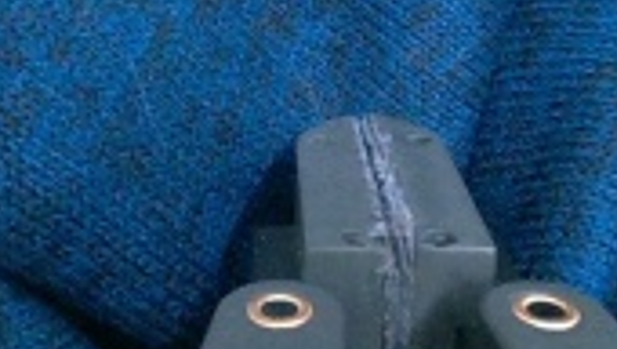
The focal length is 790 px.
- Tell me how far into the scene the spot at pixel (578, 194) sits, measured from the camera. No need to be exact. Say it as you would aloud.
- ten centimetres
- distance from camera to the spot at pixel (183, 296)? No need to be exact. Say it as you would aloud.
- ten centimetres
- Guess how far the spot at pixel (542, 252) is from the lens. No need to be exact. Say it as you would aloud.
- ten centimetres
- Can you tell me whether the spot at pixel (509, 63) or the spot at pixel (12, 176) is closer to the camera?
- the spot at pixel (12, 176)
